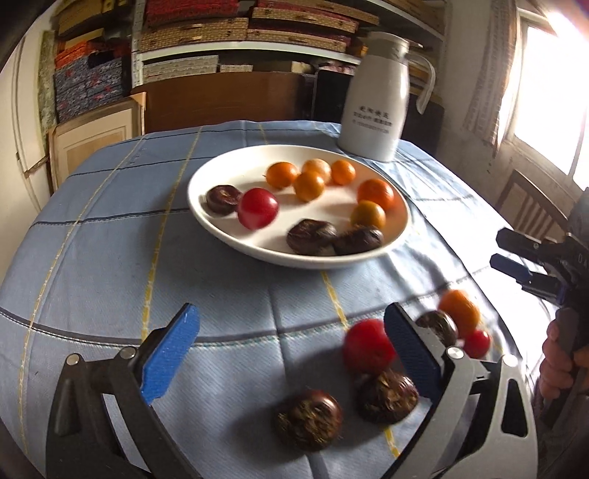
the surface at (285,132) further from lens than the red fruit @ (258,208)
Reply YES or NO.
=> YES
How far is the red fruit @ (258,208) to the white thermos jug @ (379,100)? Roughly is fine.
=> about 365 mm
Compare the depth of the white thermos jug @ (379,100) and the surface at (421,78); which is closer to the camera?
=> the white thermos jug @ (379,100)
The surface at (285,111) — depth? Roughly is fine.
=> about 1058 mm
